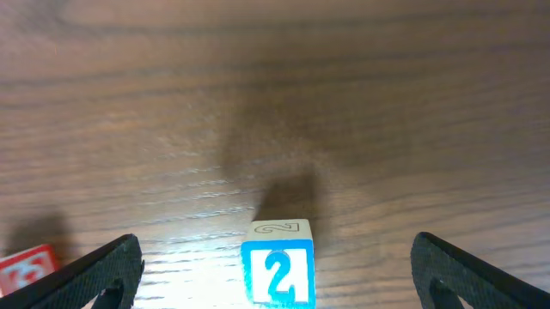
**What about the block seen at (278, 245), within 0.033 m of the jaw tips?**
yes

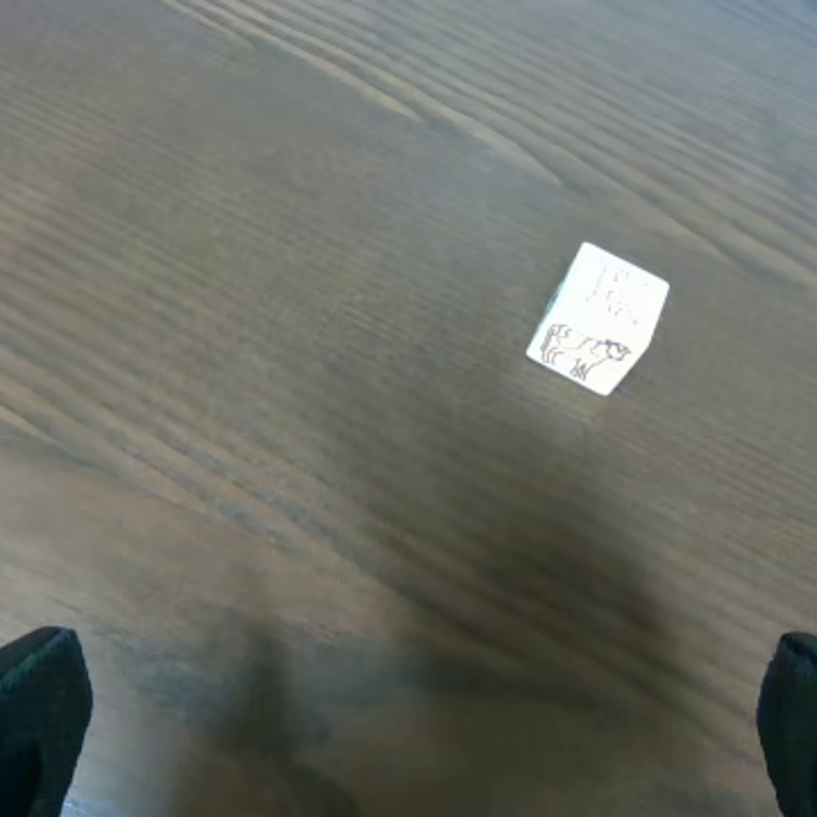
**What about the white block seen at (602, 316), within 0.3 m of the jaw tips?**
yes

